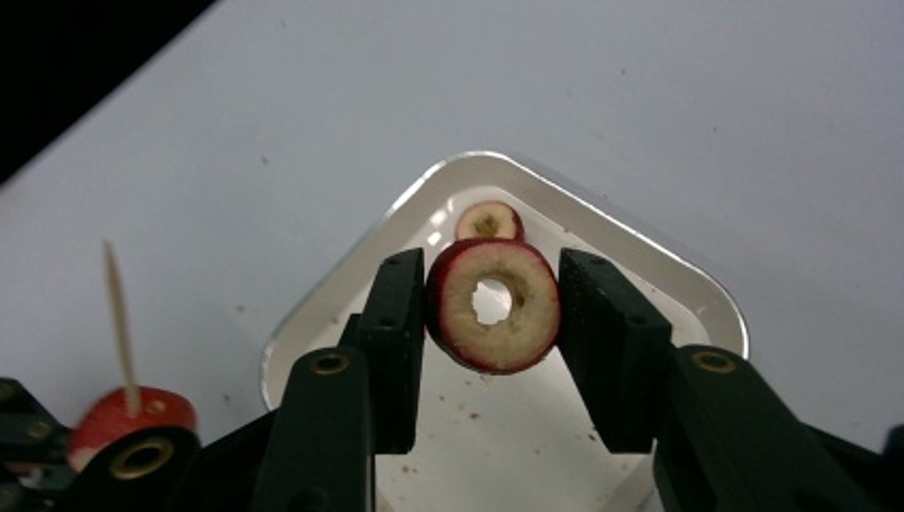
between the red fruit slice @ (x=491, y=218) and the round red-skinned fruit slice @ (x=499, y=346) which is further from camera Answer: the red fruit slice
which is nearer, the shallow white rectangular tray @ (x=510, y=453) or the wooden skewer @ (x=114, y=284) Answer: The shallow white rectangular tray is the nearer one.
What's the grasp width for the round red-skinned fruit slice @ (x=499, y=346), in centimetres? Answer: I'd put it at 2.3 centimetres.
